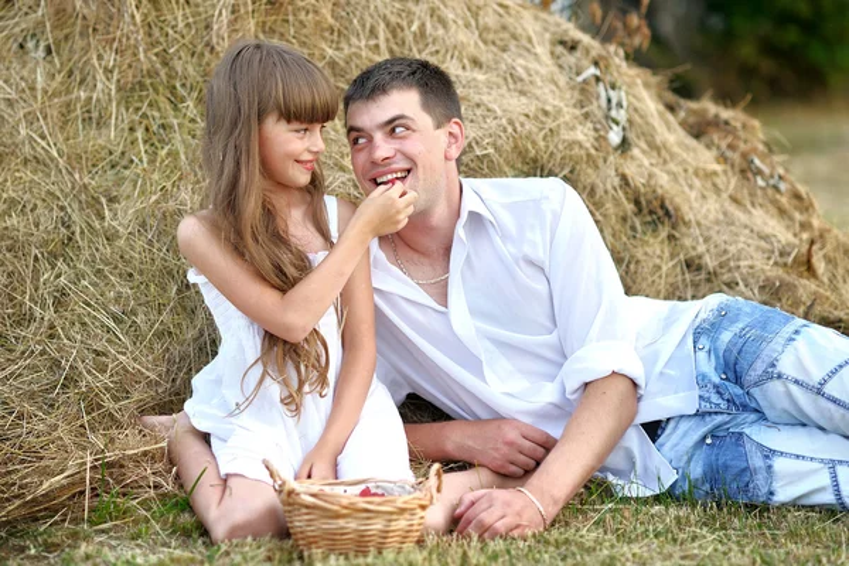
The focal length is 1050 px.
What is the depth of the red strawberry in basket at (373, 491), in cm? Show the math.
Edges: (358, 494), (386, 494)
Actual size ≈ 7.1 cm
Size in pixels = 386 - 358 = 28 px
Distance = focal length × actual size / size in pixels = 1050 × 7.1 / 28 = 266.2 cm
